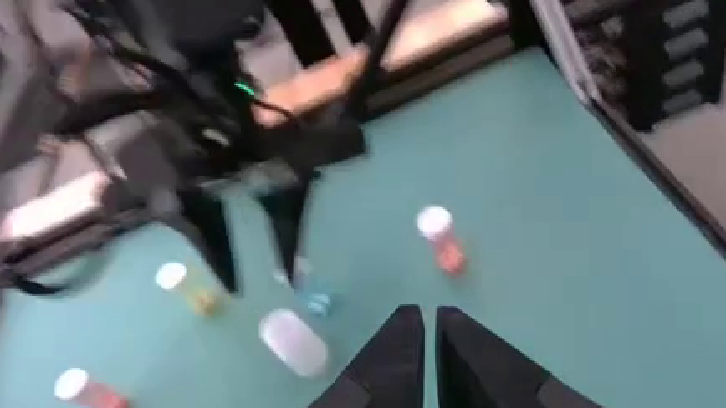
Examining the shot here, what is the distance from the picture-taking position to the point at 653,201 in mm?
436

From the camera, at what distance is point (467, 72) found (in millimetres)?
628

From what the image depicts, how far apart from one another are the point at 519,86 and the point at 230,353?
404 mm

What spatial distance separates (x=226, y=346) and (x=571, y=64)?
435 mm

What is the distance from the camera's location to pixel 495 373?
0.073 meters

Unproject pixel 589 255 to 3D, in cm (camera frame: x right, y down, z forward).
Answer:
(18.2, 4.1, 42.7)

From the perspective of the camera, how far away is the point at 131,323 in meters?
0.570

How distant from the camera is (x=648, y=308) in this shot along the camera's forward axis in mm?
382

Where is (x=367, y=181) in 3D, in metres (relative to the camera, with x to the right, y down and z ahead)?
(0.005, -0.023, 0.577)

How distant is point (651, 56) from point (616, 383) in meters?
0.443

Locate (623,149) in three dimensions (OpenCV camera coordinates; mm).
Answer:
(235, -49, 484)

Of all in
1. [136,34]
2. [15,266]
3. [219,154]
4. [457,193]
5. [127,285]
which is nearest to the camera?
[136,34]

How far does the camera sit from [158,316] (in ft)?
1.847

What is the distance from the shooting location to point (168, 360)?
51.9 cm

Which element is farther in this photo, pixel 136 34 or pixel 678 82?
pixel 678 82

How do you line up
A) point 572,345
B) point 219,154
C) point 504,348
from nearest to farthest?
point 504,348 → point 219,154 → point 572,345

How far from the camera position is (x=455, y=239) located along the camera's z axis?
1.474 feet

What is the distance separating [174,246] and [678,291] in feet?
1.665

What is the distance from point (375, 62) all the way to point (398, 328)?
1.748 feet

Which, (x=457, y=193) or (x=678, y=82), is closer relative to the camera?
(x=457, y=193)

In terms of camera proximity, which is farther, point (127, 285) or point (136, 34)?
point (127, 285)

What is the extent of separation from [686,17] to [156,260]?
0.664 m

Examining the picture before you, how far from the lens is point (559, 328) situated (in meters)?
0.398
